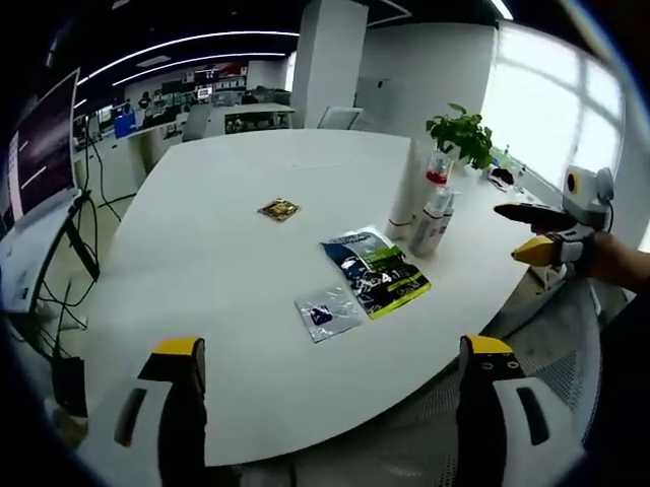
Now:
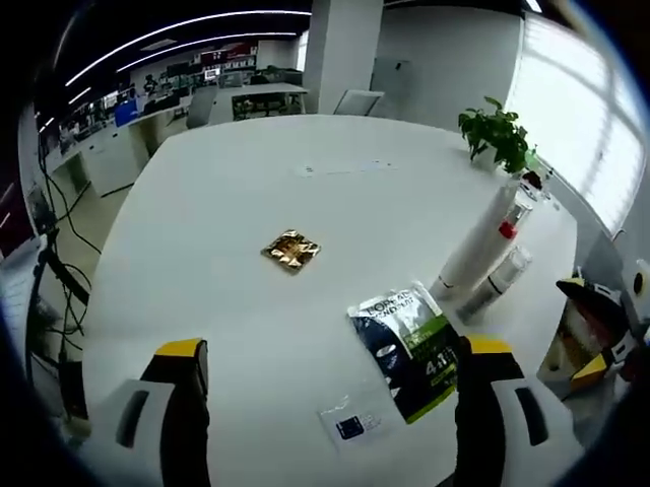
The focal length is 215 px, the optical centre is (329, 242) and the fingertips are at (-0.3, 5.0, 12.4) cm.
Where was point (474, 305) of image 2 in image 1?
[419, 237]
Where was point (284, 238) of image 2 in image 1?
[275, 203]
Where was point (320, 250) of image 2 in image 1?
[301, 209]
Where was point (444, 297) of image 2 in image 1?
[397, 238]
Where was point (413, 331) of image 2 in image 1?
[370, 253]
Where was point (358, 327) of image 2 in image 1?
[326, 249]
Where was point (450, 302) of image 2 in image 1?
[403, 242]
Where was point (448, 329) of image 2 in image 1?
[400, 256]
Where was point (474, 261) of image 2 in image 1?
[411, 200]
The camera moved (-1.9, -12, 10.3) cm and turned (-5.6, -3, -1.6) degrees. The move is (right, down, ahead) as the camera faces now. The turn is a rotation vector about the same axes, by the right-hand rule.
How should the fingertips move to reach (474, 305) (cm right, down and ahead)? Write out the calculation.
Same point in image 1: (419, 237)
Lens distortion: too large to triangulate
Depth ≈ 21.9 cm
Right of the camera ≈ 18.5 cm
Down from the camera ≈ 8.1 cm
Offset = (right, down, depth) - fingertips = (18.5, 8.1, 21.9) - (-0.3, 5.0, 12.4) = (18.8, 3.1, 9.5) cm
Would closing now pinch that exact spot? no
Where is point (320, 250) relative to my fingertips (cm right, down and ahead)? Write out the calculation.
Same point in image 1: (301, 209)
Lens distortion: small
Without the rotation = (301, 209) rotated by (5.6, 3, 1.6) degrees = (313, 187)
Disparity in y = 187 - 250 = -63 px
Pixels from centre = 187 - 242 = -55 px
Depth = (focal length × move down - pixels from centre × move ahead) / disparity = (215 × (-12) - (-55) × 10.3) / (-63) = (-2580 - (-566.5)) / (-63) = -2013.5 / (-63) = 32.0 cm
Right of the camera = (x - centre x) × depth / focal length = (320 - 329) × 32.0 / 215 = -1.3 cm
Down from the camera = (y - centre y) × depth / focal length = (250 - 242) × 32.0 / 215 = 1.2 cm
Offset = (right, down, depth) - fingertips = (-1.3, 1.2, 32.0) - (-0.3, 5.0, 12.4) = (-1.0, -3.8, 19.6) cm
Would closing now pinch that exact spot? no
